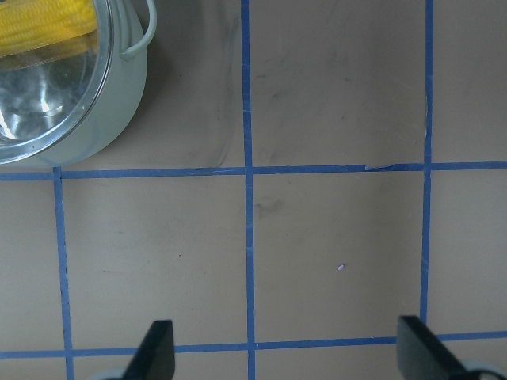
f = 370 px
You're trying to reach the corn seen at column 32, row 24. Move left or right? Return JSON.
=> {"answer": "left"}
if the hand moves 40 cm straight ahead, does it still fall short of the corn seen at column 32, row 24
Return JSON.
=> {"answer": false}
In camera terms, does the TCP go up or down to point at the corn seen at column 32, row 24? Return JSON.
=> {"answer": "up"}
